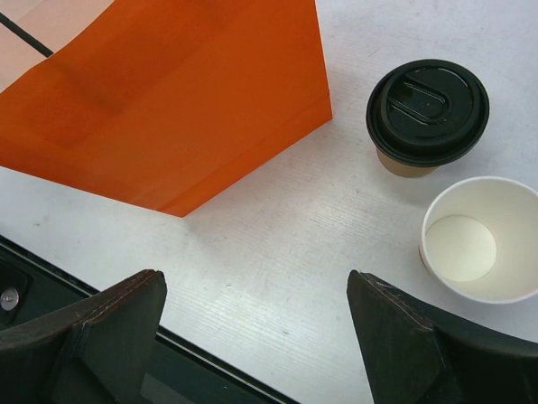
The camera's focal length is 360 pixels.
<question>In the camera's view, which way, left or right, should the black round plastic lid be pushed to move it toward the gripper?</question>
<answer>Left</answer>
<question>Which half of the picture would contain the black round plastic lid, left or right, after a flip that keeps the left and right edges where they are?</question>
<answer>Right</answer>
